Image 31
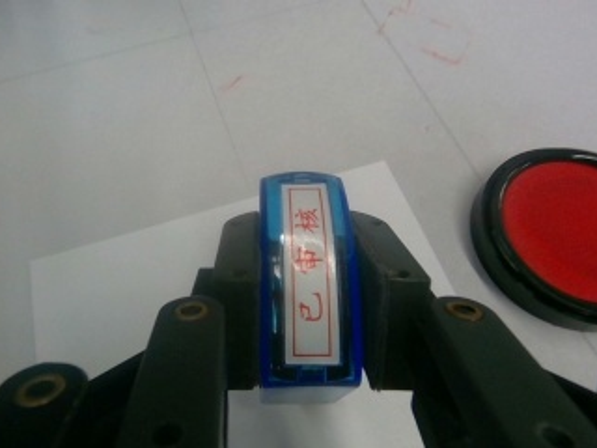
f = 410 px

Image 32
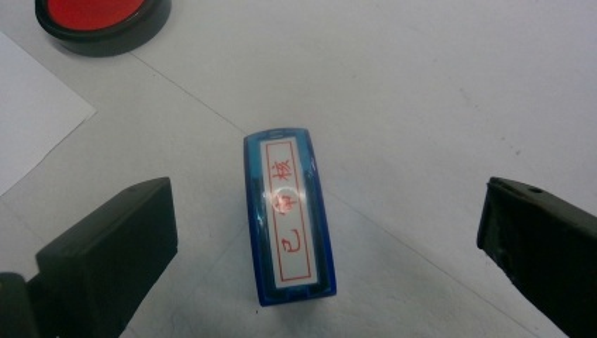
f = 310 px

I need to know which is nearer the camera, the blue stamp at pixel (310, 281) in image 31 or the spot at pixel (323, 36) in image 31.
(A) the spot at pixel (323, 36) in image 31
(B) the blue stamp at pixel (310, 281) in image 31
B
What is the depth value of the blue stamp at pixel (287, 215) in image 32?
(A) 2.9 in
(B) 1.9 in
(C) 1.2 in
A
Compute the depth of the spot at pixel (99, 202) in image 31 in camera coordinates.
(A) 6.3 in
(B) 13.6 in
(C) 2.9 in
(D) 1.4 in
A
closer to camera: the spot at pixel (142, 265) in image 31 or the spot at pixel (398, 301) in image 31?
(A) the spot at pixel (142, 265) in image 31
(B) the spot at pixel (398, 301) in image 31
B
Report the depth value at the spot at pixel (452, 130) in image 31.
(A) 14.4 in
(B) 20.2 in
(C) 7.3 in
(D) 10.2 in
C
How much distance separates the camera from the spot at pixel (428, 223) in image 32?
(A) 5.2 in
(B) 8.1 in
A
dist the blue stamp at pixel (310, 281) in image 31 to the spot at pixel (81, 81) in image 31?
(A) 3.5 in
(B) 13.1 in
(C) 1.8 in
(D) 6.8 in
D
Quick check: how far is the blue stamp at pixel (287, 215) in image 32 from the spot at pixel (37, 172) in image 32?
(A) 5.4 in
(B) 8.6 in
A
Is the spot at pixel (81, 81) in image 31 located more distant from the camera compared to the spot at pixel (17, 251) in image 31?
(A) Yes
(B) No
A
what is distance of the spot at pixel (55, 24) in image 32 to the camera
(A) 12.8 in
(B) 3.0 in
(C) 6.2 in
C
